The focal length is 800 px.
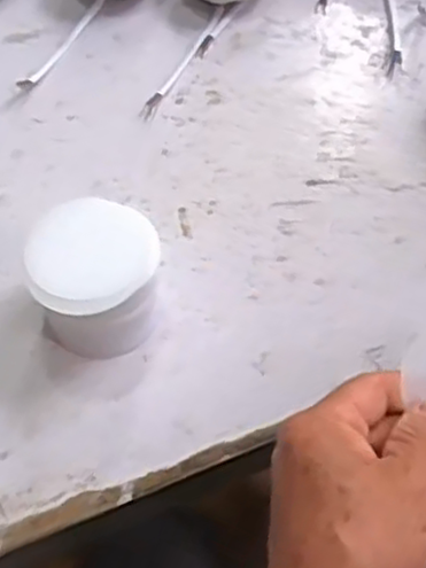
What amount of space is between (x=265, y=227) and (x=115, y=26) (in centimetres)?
21.0

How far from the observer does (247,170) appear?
502 mm

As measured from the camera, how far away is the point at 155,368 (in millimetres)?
423

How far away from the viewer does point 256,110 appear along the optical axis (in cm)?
53.0

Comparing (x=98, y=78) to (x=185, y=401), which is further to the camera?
(x=98, y=78)

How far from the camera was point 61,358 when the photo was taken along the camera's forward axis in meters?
0.43

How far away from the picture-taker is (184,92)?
1.776ft

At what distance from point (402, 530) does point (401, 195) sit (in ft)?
0.82

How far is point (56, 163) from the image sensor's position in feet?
1.65

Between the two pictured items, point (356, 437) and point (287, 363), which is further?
point (287, 363)

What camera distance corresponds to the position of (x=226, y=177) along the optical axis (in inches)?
19.67

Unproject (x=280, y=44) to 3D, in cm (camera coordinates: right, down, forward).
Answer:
(4.7, -16.9, 56.8)

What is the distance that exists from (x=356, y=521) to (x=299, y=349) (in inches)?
6.07

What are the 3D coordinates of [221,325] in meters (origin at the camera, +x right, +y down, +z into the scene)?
(0.004, 0.023, 0.439)

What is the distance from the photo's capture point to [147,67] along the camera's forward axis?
1.821ft

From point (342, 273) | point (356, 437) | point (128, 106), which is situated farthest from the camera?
point (128, 106)

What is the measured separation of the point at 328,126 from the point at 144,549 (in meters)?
0.30

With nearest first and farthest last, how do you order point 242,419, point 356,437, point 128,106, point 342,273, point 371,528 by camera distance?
point 371,528
point 356,437
point 242,419
point 342,273
point 128,106

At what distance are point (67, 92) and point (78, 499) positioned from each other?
281 mm

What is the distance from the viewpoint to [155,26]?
58.0 centimetres

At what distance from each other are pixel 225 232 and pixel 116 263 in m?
0.10

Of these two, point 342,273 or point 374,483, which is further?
point 342,273

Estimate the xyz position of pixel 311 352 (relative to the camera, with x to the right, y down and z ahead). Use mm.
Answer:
(52, 37, 430)
